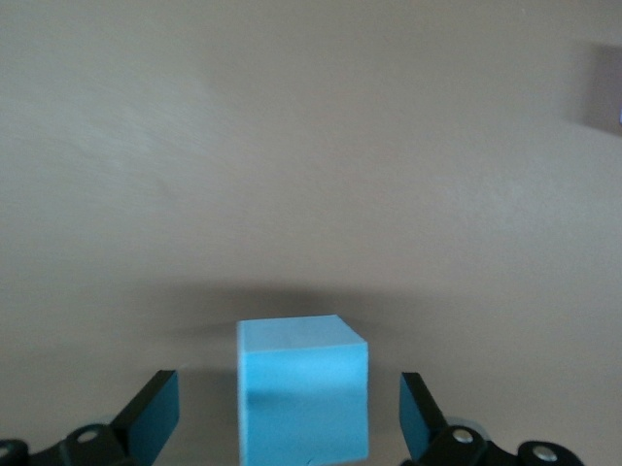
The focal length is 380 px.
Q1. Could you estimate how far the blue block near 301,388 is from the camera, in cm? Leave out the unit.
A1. 16.2

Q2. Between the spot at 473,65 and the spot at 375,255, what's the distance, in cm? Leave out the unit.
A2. 14.2

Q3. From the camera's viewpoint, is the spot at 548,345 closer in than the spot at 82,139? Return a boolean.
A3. False

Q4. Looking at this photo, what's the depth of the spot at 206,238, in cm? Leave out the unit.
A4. 21.5

